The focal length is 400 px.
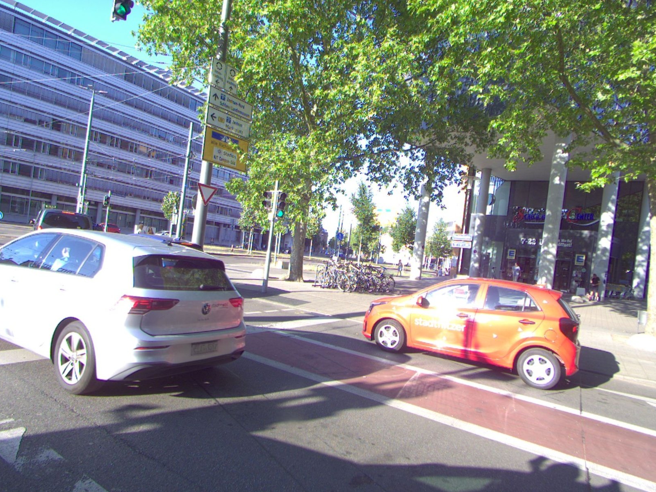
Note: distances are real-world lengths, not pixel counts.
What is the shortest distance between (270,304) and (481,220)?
92.7 ft

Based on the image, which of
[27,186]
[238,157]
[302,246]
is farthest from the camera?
[27,186]

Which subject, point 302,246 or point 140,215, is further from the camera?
point 140,215

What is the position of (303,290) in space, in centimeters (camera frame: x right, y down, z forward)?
(-92, 157, 1482)

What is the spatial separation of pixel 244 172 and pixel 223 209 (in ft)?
217

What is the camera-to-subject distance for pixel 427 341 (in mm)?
6839

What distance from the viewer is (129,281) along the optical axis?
3524mm

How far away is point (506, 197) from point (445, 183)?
2035 centimetres

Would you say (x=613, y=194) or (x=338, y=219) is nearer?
(x=613, y=194)

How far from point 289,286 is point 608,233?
2359cm

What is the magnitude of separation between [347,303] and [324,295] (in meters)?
1.40

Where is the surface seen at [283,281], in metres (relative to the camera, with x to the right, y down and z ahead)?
(-1.96, 1.47, 17.61)

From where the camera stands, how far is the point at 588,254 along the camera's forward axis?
99.0 feet

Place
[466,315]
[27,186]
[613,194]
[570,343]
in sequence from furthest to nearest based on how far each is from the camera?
1. [27,186]
2. [613,194]
3. [466,315]
4. [570,343]

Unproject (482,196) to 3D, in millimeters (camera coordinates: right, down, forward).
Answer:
(13332, -4142, 35196)

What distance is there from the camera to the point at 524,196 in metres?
39.9

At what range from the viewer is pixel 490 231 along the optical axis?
129ft

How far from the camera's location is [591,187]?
1142 centimetres

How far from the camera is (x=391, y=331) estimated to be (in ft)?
23.4

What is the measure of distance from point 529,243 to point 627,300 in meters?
7.82

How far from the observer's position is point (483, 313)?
21.1 feet

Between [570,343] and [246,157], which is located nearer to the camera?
[570,343]

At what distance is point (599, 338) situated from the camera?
11505 millimetres
